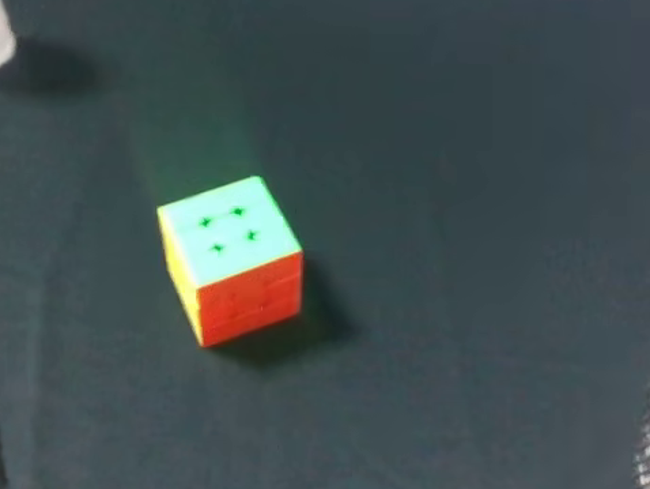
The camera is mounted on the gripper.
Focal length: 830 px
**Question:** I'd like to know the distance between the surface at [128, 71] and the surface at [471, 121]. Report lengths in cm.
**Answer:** 23.1

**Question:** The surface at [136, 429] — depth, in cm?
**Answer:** 39.0

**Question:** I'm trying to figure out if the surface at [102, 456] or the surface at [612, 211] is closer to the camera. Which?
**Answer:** surface at [102, 456]

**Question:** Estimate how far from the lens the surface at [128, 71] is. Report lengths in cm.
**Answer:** 55.3

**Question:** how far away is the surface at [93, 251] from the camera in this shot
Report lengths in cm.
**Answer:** 45.5

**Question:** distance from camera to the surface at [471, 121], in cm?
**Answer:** 53.9

